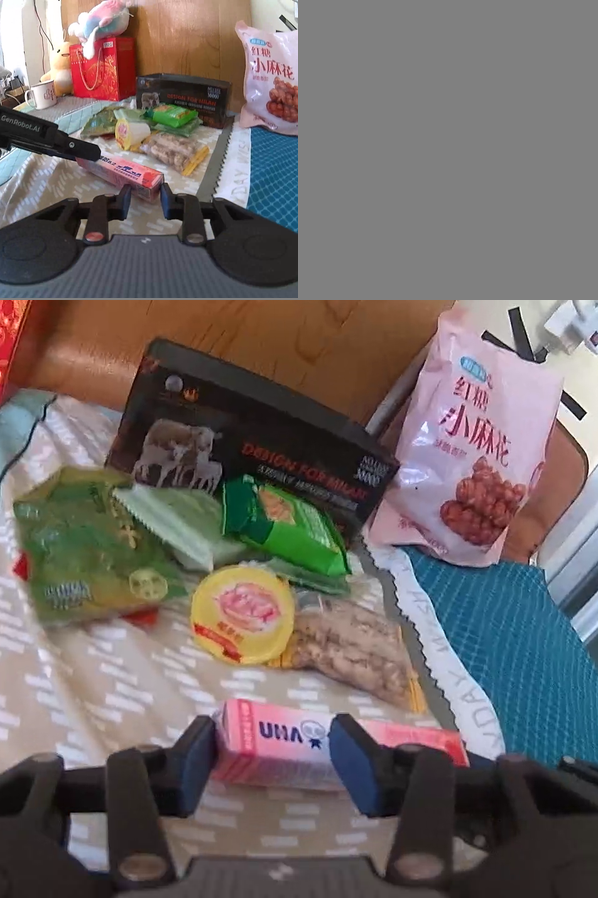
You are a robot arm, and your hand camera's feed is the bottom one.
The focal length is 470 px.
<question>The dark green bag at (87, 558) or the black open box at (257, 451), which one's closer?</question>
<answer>dark green bag</answer>
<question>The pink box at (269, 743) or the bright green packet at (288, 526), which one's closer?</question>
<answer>pink box</answer>
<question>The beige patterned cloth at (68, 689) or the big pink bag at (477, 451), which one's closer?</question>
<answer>beige patterned cloth</answer>
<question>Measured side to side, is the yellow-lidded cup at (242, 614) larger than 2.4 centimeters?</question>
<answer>yes</answer>
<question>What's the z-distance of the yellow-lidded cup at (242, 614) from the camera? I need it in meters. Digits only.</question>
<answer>0.206</answer>
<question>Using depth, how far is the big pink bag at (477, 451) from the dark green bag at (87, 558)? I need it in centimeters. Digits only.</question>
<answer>35.4</answer>
